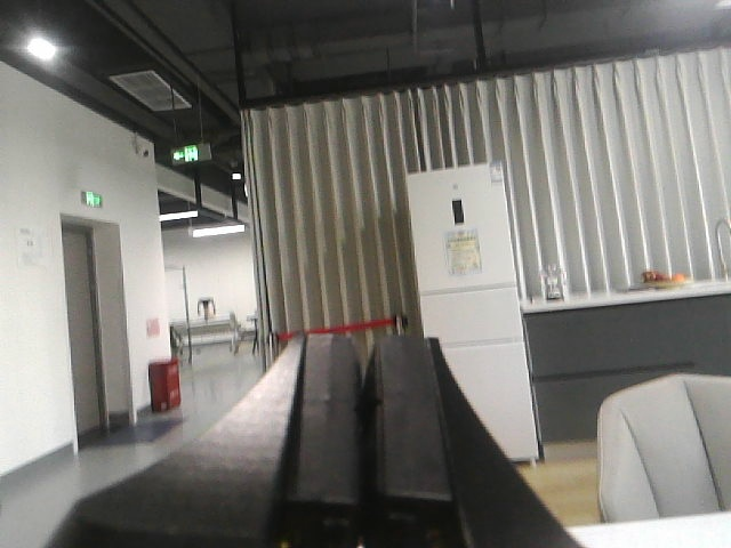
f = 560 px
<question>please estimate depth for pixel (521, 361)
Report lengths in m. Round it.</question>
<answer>Around 3.3 m.</answer>
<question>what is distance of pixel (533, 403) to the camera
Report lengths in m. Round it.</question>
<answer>It's roughly 3.4 m from the lens.</answer>
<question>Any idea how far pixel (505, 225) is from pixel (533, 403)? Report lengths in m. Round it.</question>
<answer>approx 1.1 m</answer>
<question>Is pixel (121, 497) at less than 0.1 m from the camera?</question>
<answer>Yes.</answer>
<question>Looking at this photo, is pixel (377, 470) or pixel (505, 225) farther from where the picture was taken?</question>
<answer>Pixel (505, 225) is deeper.</answer>
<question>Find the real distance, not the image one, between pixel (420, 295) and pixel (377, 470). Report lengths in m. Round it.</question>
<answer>Roughly 3.4 m.</answer>
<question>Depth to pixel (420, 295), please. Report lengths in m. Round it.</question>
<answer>Looks like 3.4 m.</answer>
